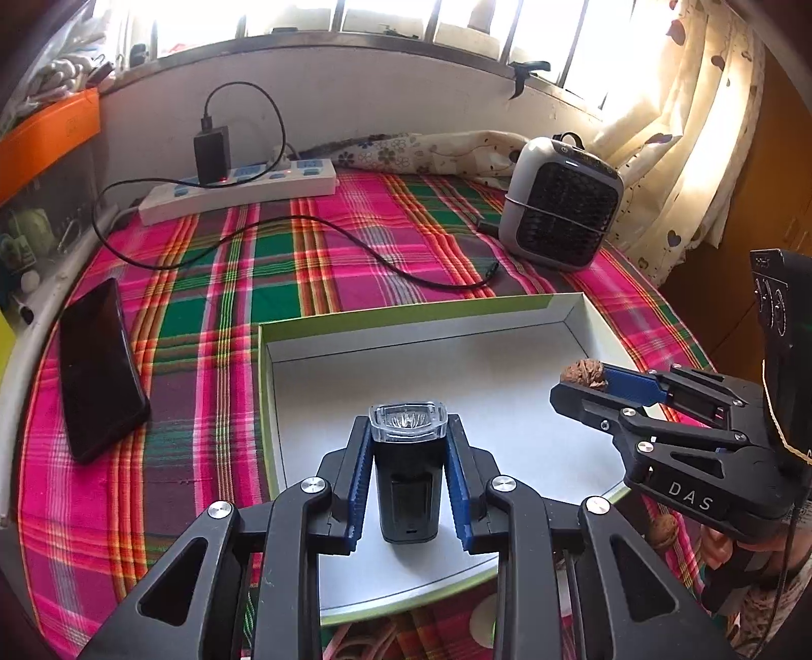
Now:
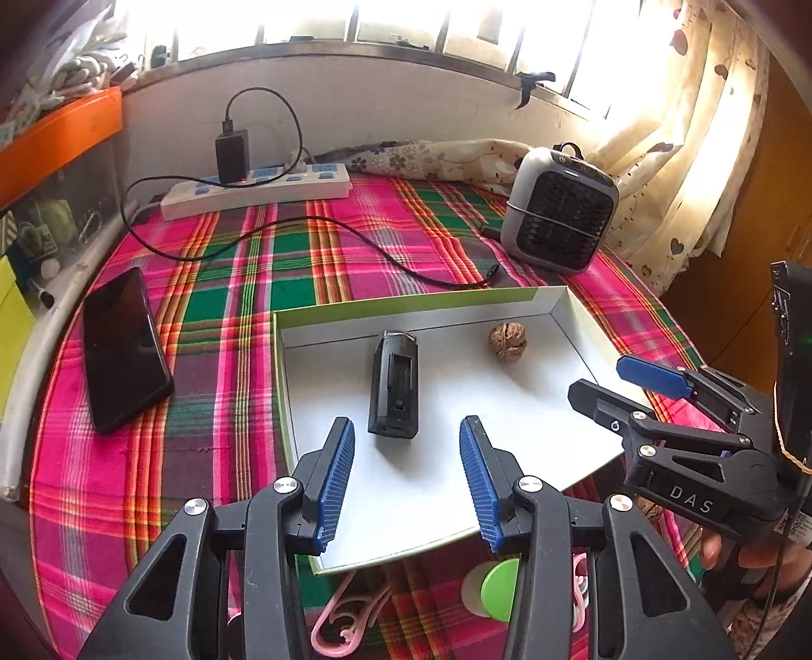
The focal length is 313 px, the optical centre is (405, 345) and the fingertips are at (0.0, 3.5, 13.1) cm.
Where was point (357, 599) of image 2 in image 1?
[360, 642]
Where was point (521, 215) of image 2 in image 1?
[521, 209]
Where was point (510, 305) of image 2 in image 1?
[520, 314]
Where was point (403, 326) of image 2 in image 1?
[399, 337]
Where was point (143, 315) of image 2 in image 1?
[118, 330]
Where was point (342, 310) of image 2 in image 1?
[334, 322]
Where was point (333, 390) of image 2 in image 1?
[325, 410]
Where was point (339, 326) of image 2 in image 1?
[330, 339]
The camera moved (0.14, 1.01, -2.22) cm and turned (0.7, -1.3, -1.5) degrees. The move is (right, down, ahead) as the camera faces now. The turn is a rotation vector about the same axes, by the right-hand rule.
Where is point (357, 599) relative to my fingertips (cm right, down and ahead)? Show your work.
Match in image 1: (360, 642)
Lens distortion: too large to triangulate
Depth by eye ≈ 11.5 cm
Right of the camera ≈ -2.3 cm
Down from the camera ≈ 12.5 cm
From the fingertips = (right, down, depth) - fingertips = (-2.3, 12.5, 11.5) - (0.0, 3.5, 13.1) = (-2.3, 9.0, -1.6) cm
Would the fingertips close on that exact spot? no
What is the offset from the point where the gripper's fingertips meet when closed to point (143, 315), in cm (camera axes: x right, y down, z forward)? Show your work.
Match in image 1: (118, 330)
Lens distortion: too large to triangulate
Depth by eye ≈ 18.3 cm
Right of the camera ≈ -20.8 cm
Down from the camera ≈ -2.4 cm
From the fingertips = (right, down, depth) - fingertips = (-20.8, -2.4, 18.3) - (0.0, 3.5, 13.1) = (-20.8, -5.9, 5.2) cm
Would the fingertips close on that exact spot? no
